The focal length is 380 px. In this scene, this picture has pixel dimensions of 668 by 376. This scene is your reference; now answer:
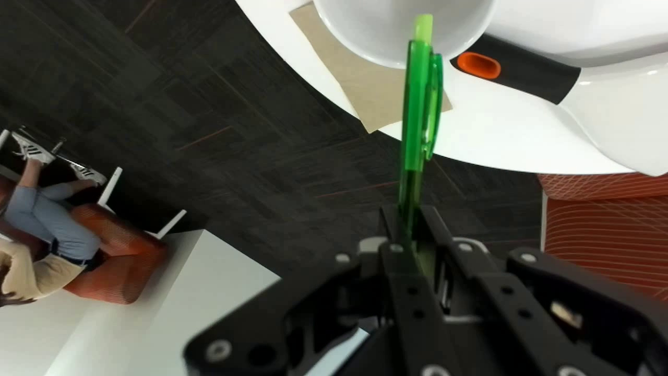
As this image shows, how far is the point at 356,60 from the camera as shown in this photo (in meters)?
0.41

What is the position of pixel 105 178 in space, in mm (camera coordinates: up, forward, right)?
(106, 3680, -2223)

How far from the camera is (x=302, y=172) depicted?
2375 mm

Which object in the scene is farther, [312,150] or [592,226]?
[312,150]

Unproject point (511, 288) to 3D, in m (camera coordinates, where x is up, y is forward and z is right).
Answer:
(-0.025, 0.098, 0.045)

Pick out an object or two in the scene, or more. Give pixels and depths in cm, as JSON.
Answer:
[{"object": "pen", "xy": [416, 104], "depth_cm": 14.7}]

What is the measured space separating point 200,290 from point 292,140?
243.1 centimetres

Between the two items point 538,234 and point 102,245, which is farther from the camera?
point 102,245

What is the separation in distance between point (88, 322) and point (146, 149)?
254.8 cm

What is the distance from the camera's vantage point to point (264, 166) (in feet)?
8.12

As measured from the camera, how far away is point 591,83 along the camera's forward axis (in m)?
0.31

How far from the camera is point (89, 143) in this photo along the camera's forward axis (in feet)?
10.15

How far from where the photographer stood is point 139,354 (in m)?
3.38

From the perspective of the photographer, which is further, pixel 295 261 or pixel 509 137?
pixel 295 261

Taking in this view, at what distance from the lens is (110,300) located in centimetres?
364.5

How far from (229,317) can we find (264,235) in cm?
358.2

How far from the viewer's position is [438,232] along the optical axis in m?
0.14

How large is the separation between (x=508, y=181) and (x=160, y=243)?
3270 millimetres
